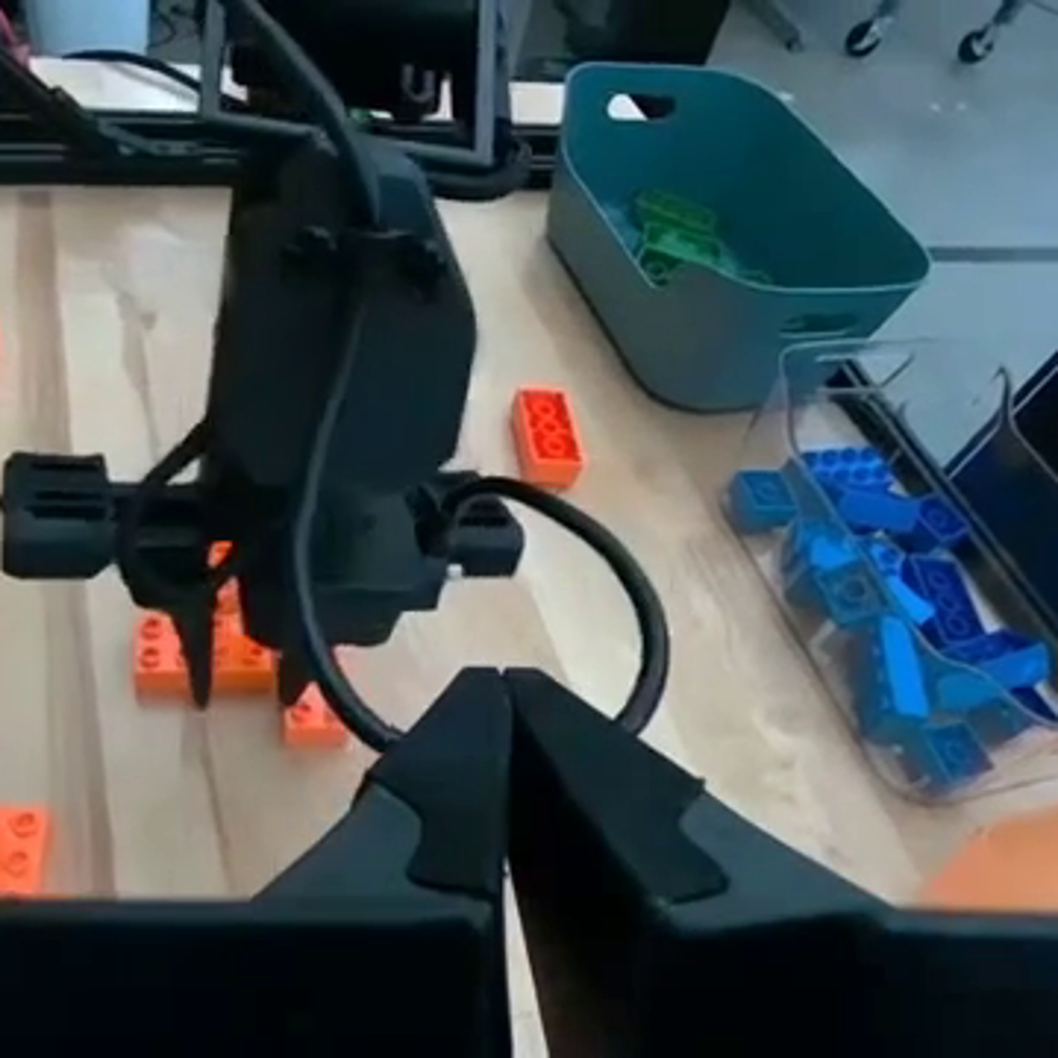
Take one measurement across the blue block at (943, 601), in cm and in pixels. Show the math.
Real size ≈ 5.4 cm
Opposite edges: (927, 557), (959, 642)
Apparent size = sqrt((959 - 927)^2 + (642 - 557)^2) = 91 px
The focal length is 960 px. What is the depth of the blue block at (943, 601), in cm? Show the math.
Depth = focal length * real size / apparent size = 960 * 5.4 / 91 = 57.0 cm
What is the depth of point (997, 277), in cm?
258.6
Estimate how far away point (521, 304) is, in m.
0.70
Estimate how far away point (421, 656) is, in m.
0.50
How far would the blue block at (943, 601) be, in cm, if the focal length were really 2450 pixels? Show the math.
Depth = focal length * real size / apparent size = 2450 * 5.4 / 91 = 145.4 cm
